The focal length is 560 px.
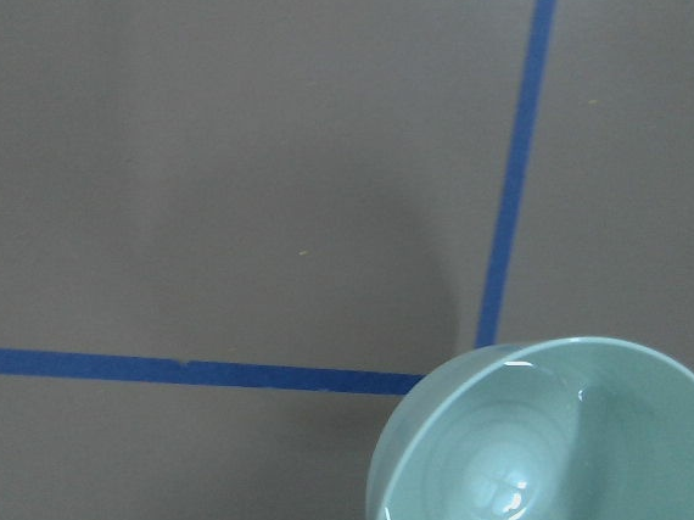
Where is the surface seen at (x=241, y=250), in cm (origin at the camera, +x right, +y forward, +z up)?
(-4.3, 22.8, 0.4)

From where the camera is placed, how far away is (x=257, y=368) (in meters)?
0.23

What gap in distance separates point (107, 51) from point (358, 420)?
7.10 inches

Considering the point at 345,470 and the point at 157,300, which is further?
the point at 345,470

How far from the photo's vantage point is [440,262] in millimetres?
249

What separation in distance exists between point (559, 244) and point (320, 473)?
0.15 meters

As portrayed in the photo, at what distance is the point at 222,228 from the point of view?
0.23m

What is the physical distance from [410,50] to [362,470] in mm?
182

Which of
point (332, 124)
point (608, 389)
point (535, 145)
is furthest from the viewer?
point (535, 145)

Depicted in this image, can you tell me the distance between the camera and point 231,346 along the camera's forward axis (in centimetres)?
23.2

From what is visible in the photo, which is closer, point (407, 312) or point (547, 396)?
point (547, 396)

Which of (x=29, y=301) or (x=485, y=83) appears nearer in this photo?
(x=29, y=301)

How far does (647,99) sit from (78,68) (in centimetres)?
24.4

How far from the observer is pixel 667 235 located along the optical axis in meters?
0.27

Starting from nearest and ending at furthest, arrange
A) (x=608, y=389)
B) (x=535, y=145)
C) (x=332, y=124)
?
(x=608, y=389) → (x=332, y=124) → (x=535, y=145)

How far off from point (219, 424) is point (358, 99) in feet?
0.48

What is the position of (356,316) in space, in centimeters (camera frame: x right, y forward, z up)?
(0.4, 24.3, -2.4)

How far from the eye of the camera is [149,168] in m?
0.22

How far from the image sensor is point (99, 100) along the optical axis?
0.21m

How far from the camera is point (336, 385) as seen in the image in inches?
9.62

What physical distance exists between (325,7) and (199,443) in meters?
0.18

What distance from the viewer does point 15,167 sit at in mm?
206

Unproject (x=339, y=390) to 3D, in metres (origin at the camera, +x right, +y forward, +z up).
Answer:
(-0.003, 0.245, -0.056)
